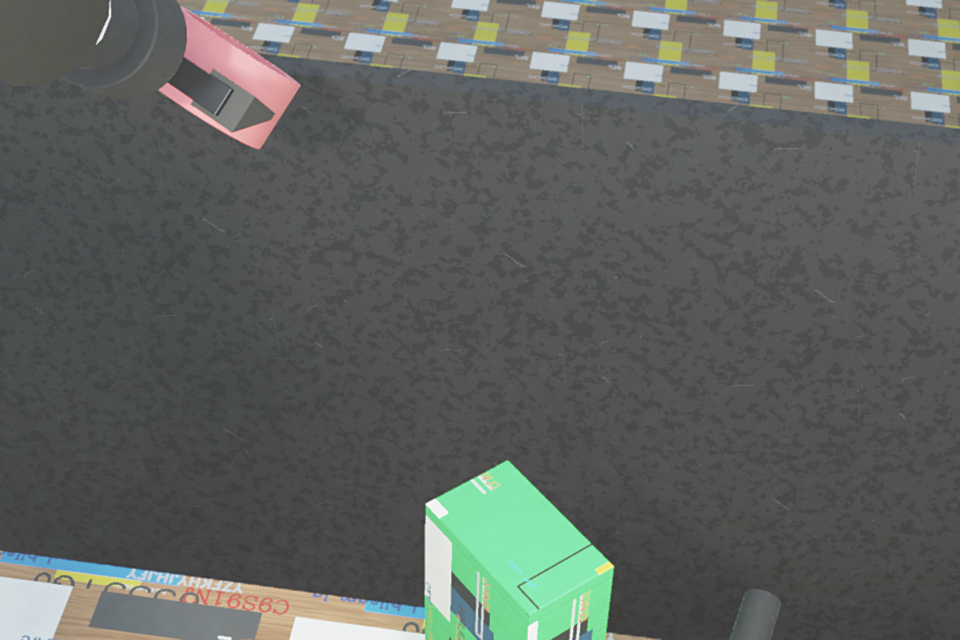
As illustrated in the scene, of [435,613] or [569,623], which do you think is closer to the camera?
[569,623]

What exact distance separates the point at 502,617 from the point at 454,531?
57 millimetres

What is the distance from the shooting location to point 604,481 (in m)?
1.500

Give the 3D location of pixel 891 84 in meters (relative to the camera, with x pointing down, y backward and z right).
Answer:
(-0.373, -2.835, 0.652)

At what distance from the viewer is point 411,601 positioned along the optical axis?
1.647 meters

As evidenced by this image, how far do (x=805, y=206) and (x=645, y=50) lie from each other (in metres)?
1.650

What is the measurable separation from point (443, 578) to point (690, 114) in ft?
1.242

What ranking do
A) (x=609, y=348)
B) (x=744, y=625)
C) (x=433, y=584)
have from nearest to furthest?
(x=744, y=625) < (x=433, y=584) < (x=609, y=348)

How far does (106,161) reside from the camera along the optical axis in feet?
4.407

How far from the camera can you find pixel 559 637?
1.033m

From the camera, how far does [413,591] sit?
1637mm

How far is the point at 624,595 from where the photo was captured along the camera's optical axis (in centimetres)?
159.6

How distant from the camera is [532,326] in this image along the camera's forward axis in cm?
139.3

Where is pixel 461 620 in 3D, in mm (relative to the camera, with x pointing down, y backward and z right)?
(181, -1080, -11)

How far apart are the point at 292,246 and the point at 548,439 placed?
27.3 centimetres

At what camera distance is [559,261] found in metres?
1.344

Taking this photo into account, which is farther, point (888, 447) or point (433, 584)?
point (888, 447)

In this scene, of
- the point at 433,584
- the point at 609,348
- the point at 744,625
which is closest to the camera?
the point at 744,625

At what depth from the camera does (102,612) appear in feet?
3.917

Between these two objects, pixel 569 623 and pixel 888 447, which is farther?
pixel 888 447

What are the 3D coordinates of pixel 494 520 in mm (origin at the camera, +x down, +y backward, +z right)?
(117, -1045, 8)

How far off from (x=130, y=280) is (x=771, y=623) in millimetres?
630

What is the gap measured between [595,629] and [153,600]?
12.73 inches
